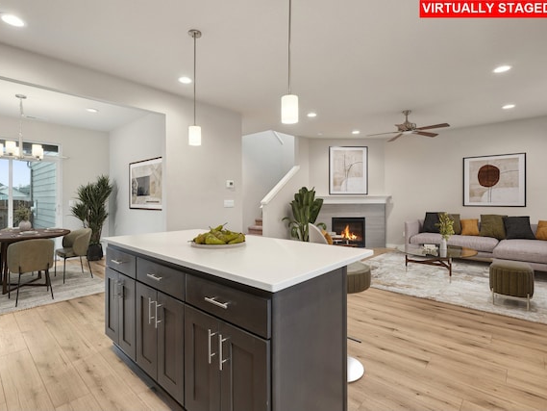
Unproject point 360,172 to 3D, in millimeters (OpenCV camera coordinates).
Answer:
(2101, -799, 7298)

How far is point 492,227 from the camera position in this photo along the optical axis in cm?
553

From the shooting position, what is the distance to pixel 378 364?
2.20 meters

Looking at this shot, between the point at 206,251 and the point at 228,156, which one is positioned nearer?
the point at 206,251

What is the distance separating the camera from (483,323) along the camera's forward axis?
2932 millimetres

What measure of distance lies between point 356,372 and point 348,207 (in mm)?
5480

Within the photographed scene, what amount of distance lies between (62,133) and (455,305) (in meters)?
7.03

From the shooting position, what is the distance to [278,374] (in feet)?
3.81

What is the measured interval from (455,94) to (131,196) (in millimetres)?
5492

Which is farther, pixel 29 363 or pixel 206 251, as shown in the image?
pixel 29 363

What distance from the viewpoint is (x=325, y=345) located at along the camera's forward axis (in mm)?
1430

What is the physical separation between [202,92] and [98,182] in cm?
332

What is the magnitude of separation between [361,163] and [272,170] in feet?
7.47

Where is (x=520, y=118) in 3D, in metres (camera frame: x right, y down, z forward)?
(4.53, -1.59, 5.61)

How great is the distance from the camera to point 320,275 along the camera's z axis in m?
1.41

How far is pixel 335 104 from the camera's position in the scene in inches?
179

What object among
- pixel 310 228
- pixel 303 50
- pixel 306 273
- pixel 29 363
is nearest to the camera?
pixel 306 273

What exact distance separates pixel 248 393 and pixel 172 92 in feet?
12.0

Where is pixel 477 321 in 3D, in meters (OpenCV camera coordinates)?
(1.99, 1.14, 2.98)

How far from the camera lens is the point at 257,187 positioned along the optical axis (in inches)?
293

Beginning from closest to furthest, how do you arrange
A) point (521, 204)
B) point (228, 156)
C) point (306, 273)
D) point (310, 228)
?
point (306, 273) < point (310, 228) < point (228, 156) < point (521, 204)

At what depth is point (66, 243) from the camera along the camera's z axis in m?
4.77
